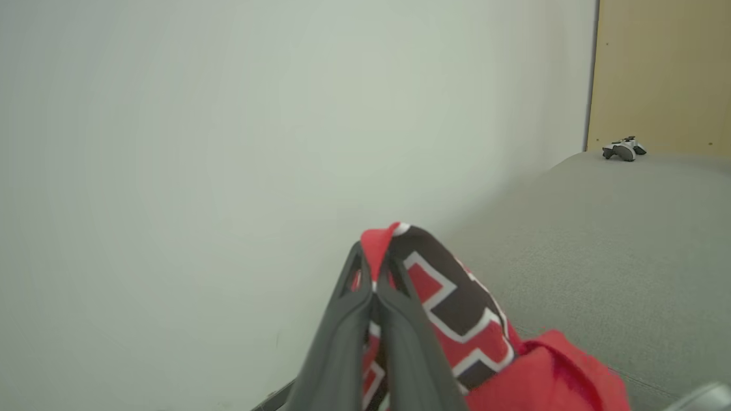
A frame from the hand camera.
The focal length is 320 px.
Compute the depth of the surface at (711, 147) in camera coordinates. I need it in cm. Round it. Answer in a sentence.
Measured from the camera, the surface at (711, 147) is 148 centimeters away.
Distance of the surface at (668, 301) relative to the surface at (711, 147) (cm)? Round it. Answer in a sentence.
The distance of the surface at (711, 147) from the surface at (668, 301) is about 176 centimeters.
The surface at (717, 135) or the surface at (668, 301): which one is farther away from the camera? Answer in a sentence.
Of the surface at (717, 135) and the surface at (668, 301), the more remote from the camera is the surface at (717, 135).
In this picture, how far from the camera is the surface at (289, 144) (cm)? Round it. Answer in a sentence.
The z-distance from the camera to the surface at (289, 144) is 69 centimeters.
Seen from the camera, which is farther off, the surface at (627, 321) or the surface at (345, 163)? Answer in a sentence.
Between the surface at (627, 321) and the surface at (345, 163), the object deeper in the scene is the surface at (345, 163).
